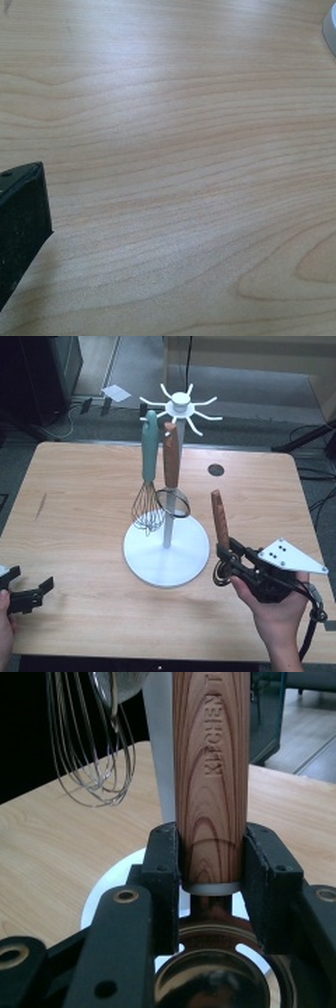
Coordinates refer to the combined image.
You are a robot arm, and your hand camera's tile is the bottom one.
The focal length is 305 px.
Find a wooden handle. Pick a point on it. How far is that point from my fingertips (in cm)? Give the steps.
Where the fingertips would meet: pixel (216, 857), depth ≈ 11.2 cm
Wooden handle: pixel (210, 777), depth ≈ 9.5 cm
Ahead = object depth - fingertip depth = 9.5 - 11.2 = -1.7 cm
Right of the fingertips ≈ -0.3 cm
Down from the fingertips ≈ -2.6 cm
Straight-line distance = sqrt(ahead^2 + right^2 + down^2) = sqrt((-1.7)^2 + (-0.3)^2 + (-2.6)^2) = 3.1 cm
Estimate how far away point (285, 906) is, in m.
0.077
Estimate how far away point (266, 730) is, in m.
1.987
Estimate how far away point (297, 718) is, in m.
2.869
